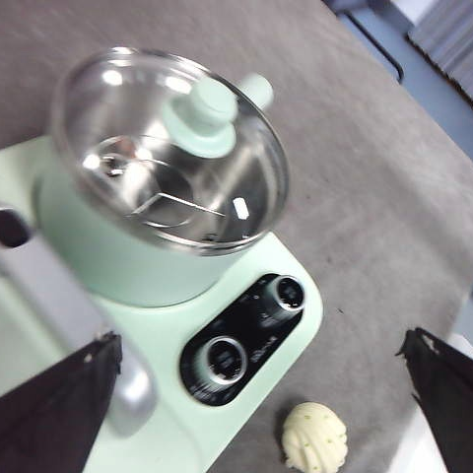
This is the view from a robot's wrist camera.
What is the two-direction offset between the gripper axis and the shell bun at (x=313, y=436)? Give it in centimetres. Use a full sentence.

It's 3.8 centimetres right and 20.1 centimetres down in the gripper's frame.

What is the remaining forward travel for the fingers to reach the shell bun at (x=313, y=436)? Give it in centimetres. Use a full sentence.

Along the tool axis, the shell bun at (x=313, y=436) sits beyond the tool tip by 17.3 centimetres.

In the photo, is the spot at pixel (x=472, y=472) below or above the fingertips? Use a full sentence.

The spot at pixel (x=472, y=472) appears below the fingertips in the photo.

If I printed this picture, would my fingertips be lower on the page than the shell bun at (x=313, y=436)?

No.

